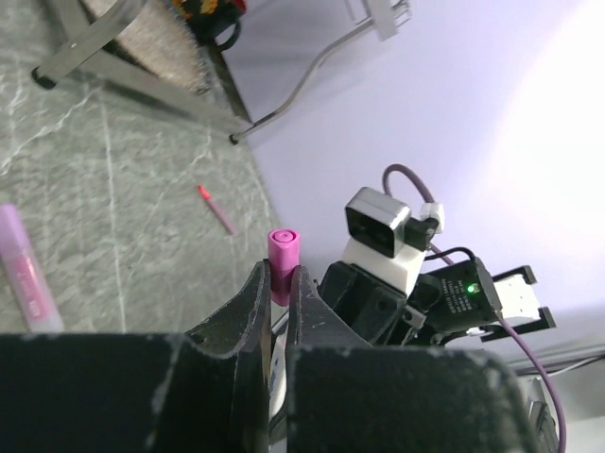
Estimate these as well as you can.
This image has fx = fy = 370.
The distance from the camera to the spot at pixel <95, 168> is 0.423 m.
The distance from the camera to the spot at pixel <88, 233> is 0.386 m.
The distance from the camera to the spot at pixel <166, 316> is 0.442 m.
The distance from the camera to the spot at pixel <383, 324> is 0.245 m.
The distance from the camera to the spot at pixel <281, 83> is 0.829 m.
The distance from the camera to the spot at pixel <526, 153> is 0.709 m.
